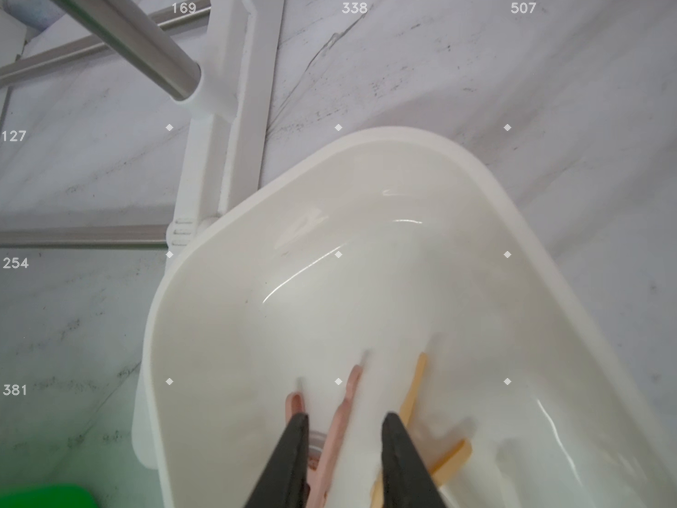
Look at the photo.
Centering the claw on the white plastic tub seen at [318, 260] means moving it 16 mm left and 8 mm up.
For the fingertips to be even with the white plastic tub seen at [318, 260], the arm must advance 95 mm.
